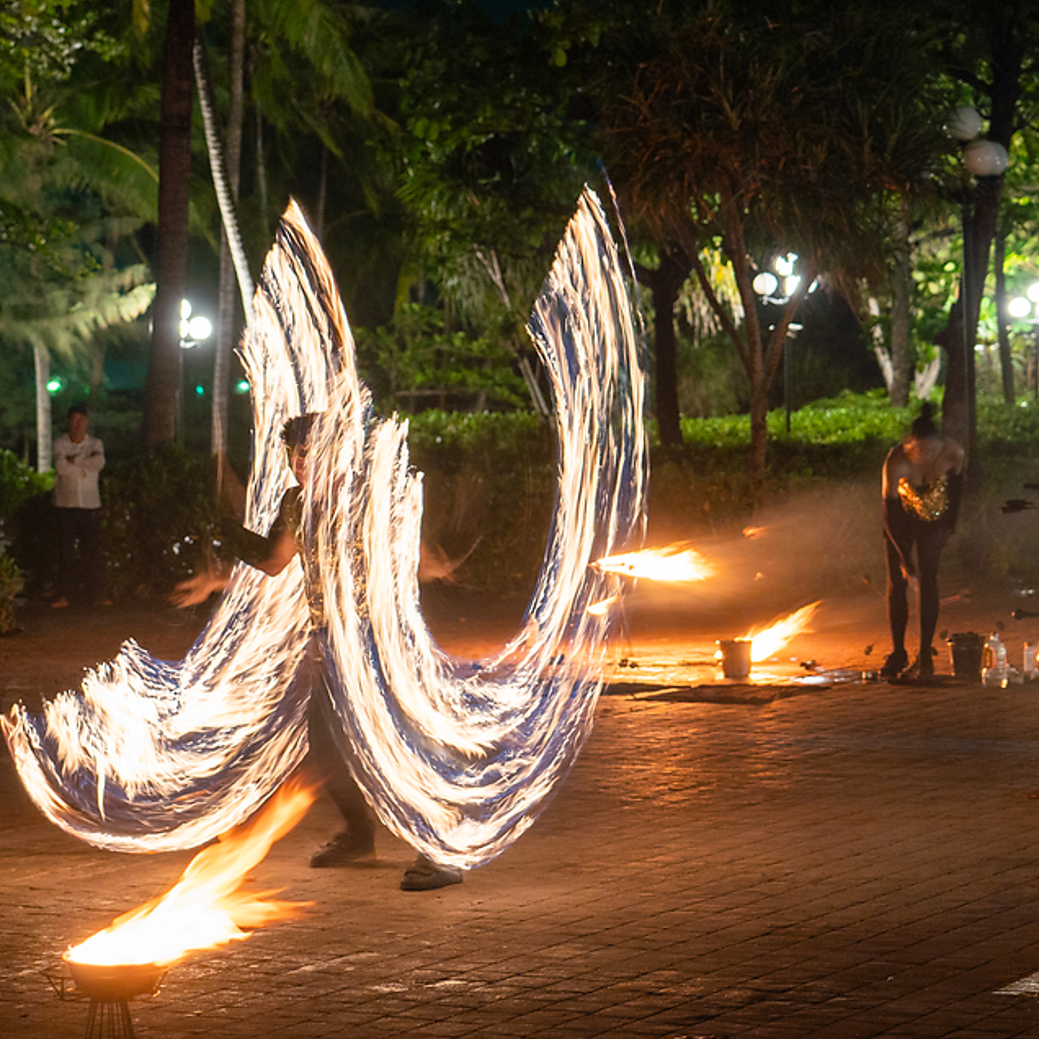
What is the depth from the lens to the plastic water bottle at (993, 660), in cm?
1214.1
